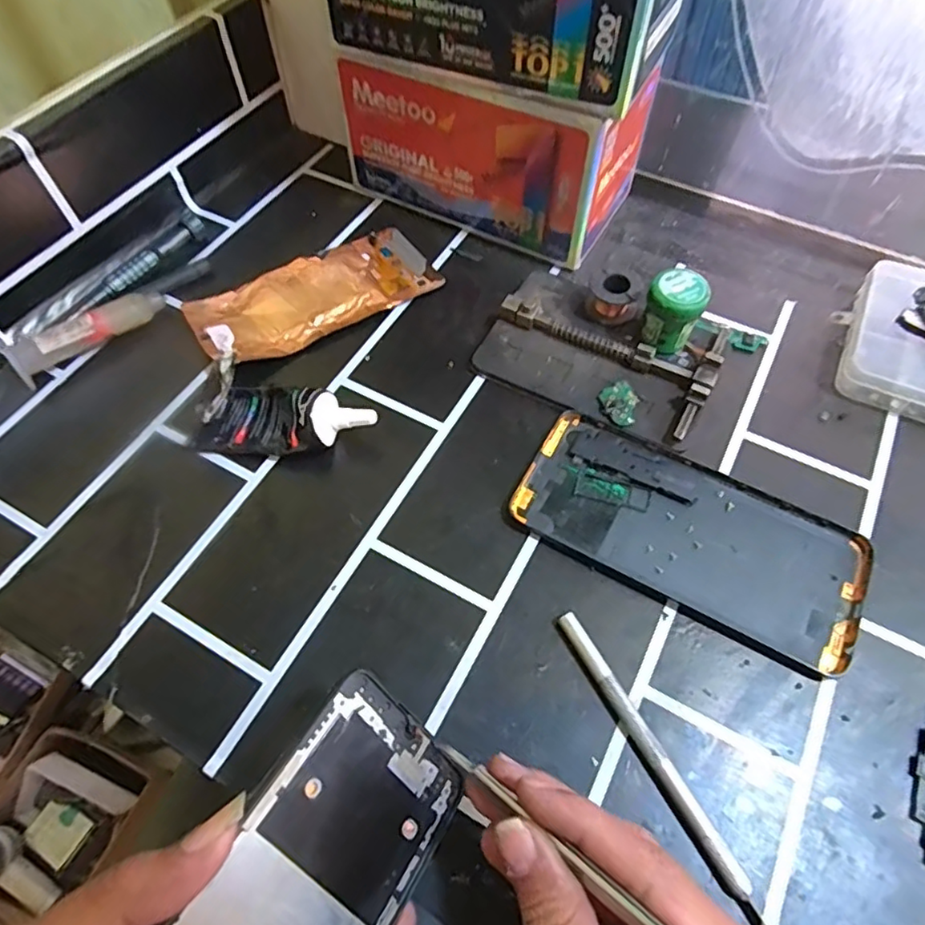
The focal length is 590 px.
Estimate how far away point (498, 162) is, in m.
0.35
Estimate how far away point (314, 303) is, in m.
0.37
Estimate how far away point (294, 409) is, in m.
0.30
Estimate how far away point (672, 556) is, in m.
0.29
